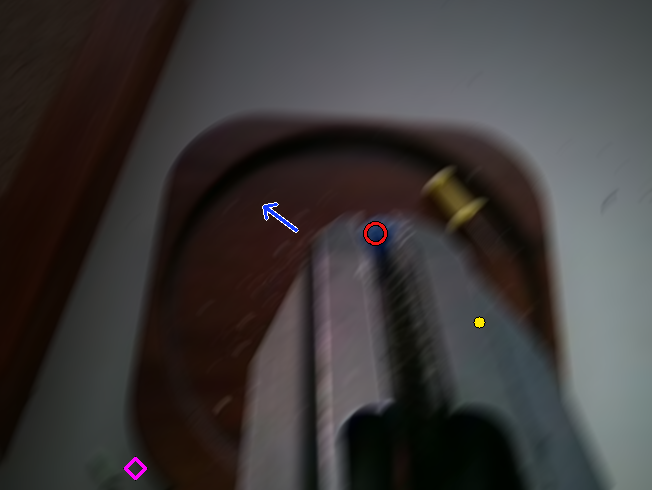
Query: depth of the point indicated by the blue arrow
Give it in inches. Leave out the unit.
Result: 5.4
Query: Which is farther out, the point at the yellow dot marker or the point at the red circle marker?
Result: point at the red circle marker
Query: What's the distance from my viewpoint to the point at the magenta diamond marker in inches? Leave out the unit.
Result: 4.8
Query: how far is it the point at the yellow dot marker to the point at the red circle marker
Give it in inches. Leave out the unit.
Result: 1.1
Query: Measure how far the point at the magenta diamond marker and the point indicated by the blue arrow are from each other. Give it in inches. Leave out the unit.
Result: 2.5
